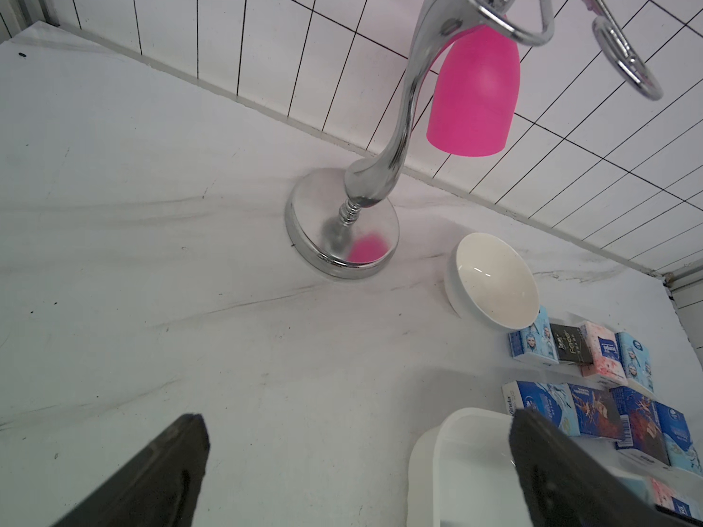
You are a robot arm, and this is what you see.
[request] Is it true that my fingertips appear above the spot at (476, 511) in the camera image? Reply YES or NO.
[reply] YES.
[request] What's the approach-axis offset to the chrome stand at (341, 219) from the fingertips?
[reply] 29.2 centimetres.
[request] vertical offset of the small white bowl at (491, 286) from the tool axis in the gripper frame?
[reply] Down by 15.2 centimetres.
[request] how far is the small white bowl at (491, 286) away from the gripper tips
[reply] 38.1 centimetres.
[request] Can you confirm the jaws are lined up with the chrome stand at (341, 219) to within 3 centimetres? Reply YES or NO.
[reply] NO.
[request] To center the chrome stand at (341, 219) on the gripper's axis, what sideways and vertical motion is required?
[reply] Left by 0.6 centimetres and down by 6.1 centimetres.
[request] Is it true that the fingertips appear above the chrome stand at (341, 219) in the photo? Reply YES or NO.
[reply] NO.
